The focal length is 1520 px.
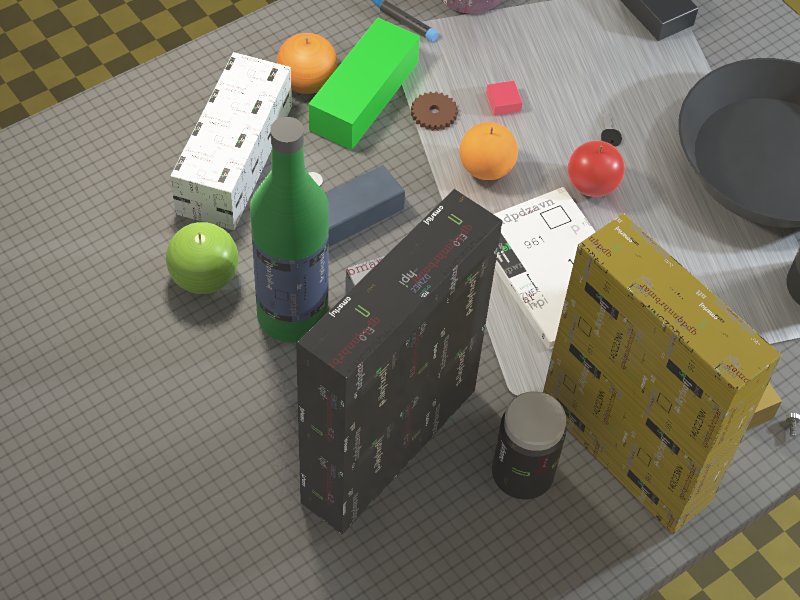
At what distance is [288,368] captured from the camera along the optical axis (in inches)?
62.45

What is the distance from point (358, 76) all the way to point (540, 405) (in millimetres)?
506

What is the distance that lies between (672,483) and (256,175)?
0.590 meters

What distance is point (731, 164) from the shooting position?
5.759 feet

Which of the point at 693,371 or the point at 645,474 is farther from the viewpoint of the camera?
the point at 645,474

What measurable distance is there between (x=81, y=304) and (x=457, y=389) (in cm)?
41.7

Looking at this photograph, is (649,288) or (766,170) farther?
(766,170)

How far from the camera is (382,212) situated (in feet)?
5.528

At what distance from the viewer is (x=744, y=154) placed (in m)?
1.765

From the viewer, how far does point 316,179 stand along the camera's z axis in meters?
1.724

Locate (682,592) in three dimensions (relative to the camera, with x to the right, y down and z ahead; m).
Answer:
(0.421, 0.436, 2.268)

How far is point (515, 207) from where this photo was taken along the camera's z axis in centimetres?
169.3

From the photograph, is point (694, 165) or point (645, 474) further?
point (694, 165)

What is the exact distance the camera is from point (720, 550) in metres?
2.308

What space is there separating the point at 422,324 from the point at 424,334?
22 mm

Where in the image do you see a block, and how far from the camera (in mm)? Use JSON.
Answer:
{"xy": [504, 98], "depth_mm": 1779}

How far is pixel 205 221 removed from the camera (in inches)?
66.29

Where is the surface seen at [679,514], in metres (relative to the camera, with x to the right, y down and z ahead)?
(0.268, 0.206, 1.461)
